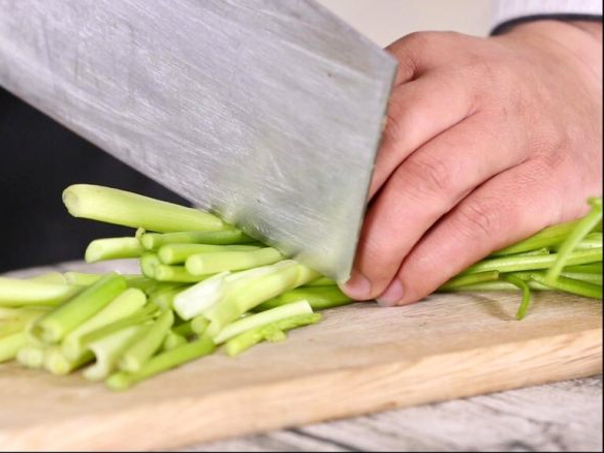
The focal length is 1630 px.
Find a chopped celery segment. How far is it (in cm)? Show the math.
Pixel: (136, 211)
Edges: (62, 197), (227, 228)
Span in the image = √((227 - 62)² + (228 - 197)²) = 168 px
True span ≈ 4.5 cm
Depth = focal length × true span / span in the image = 1630 × 4.5 / 168 = 43.7 cm
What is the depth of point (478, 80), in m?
0.421
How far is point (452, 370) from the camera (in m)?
0.379
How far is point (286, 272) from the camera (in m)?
0.425
